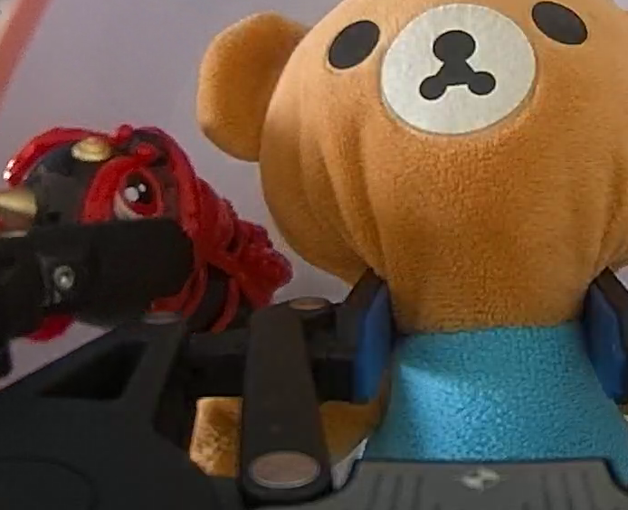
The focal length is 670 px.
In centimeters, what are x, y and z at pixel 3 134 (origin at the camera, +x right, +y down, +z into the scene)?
(-11.9, -3.9, 23.1)

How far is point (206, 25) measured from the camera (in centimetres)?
32.1

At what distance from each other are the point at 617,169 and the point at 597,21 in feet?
0.100

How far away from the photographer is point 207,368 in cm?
9.4

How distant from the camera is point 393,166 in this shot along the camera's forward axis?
11.4cm

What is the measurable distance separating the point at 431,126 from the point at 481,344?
0.038 metres

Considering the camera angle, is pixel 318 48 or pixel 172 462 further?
pixel 318 48

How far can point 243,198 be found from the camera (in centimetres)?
29.6

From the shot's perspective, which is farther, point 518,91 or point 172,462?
point 518,91

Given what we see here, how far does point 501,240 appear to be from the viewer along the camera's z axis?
0.110 m

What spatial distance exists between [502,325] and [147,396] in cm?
6.3

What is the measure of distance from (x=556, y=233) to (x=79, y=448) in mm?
82

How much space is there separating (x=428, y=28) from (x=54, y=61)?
0.183 meters

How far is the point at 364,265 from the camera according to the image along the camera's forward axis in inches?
5.03

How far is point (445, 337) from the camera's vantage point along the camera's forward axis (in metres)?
0.115

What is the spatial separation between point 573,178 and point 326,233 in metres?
0.048

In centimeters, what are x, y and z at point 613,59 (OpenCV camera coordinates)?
(5.4, -3.5, 10.9)

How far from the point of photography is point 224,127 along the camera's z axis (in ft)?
0.507

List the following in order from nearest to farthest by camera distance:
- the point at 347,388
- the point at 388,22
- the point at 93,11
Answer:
the point at 347,388 → the point at 388,22 → the point at 93,11

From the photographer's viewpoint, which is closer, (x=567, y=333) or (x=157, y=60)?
(x=567, y=333)

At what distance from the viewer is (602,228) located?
111mm

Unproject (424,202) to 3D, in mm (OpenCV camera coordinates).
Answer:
(19, -9, 112)

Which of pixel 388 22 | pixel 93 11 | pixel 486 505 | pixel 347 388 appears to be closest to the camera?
pixel 486 505
